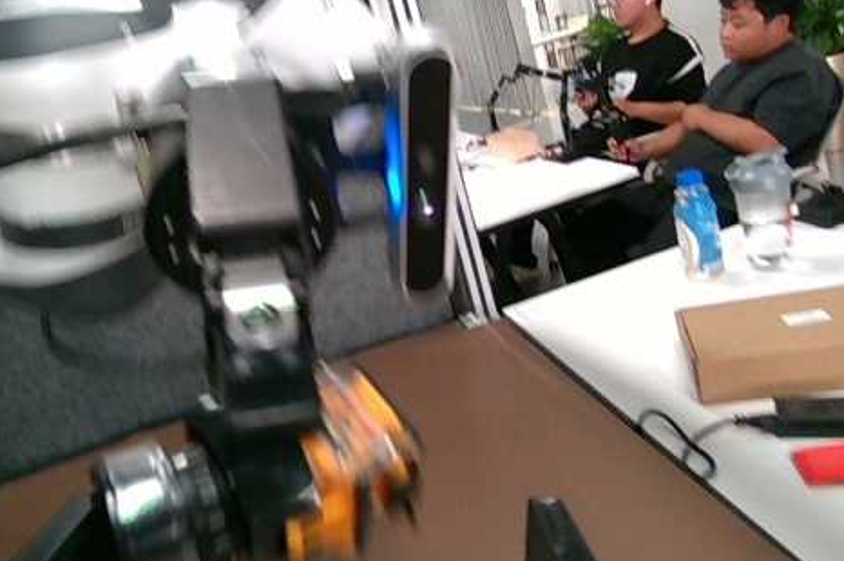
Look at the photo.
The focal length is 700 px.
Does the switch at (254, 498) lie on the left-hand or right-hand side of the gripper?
Left, no doubt.
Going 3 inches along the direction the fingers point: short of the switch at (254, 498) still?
no
